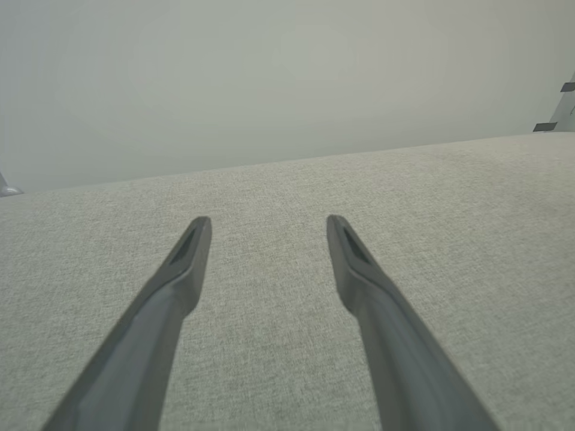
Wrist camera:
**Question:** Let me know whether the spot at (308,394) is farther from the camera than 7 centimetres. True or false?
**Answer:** true

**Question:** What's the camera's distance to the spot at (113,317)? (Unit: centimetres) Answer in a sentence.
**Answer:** The depth of the spot at (113,317) is 16.8 centimetres.

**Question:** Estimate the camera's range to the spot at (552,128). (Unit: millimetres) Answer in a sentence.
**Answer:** The z-distance from the camera to the spot at (552,128) is 738 millimetres.

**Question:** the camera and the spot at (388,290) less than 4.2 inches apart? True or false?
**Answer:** true

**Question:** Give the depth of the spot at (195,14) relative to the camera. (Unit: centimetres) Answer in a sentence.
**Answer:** The range from the camera to the spot at (195,14) is 41.5 centimetres.

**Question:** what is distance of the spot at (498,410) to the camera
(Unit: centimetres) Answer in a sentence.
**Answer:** The spot at (498,410) appears at a camera distance of 14.5 centimetres.

